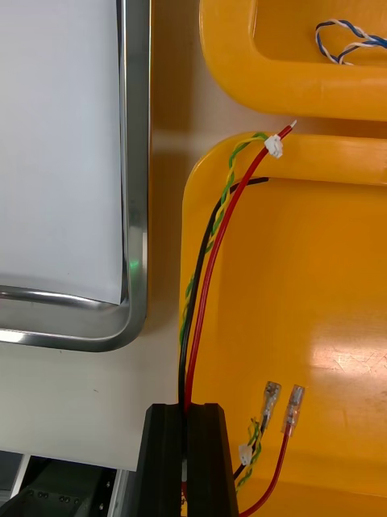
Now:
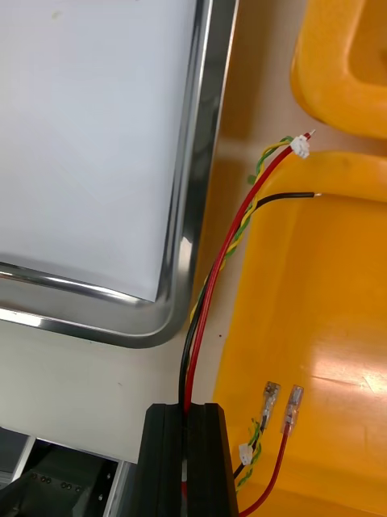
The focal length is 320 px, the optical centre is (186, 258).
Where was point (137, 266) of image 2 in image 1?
[96, 269]
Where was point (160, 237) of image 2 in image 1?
[115, 238]
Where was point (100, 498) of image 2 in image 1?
[101, 507]
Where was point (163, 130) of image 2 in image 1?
[103, 128]
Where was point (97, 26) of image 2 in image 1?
[21, 26]
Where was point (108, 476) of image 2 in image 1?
[107, 484]
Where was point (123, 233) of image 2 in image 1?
[78, 237]
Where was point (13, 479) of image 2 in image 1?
[11, 496]
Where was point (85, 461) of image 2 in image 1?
[83, 472]
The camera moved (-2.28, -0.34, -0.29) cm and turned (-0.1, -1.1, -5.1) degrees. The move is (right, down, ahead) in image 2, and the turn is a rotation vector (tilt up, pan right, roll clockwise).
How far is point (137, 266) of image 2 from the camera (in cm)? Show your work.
Match in image 1: (96, 269)
Lens distortion: small
Without the rotation = (96, 269) rotated by (0.1, 1.1, 5.1) degrees = (102, 261)
Parallax in x = 102 - 137 = -35 px
Pixels from centre = 102 - 186 = -84 px
Depth = (focal length * move right - pixels from centre * move ahead) / parallax = (320 * (-2.28) - (-84) * (-0.29)) / (-35) = (-729.6 - 24.36) / (-35) = -753.96 / (-35) = 21.5 cm
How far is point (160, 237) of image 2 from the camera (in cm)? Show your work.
Match in image 1: (115, 238)
Lens distortion: small
Without the rotation = (115, 238) rotated by (0.1, 1.1, 5.1) degrees = (123, 232)
Parallax in x = 123 - 160 = -37 px
Pixels from centre = 123 - 186 = -63 px
Depth = (focal length * move right - pixels from centre * move ahead) / parallax = (320 * (-2.28) - (-63) * (-0.29)) / (-37) = (-729.6 - 18.27) / (-37) = -747.87 / (-37) = 20.2 cm
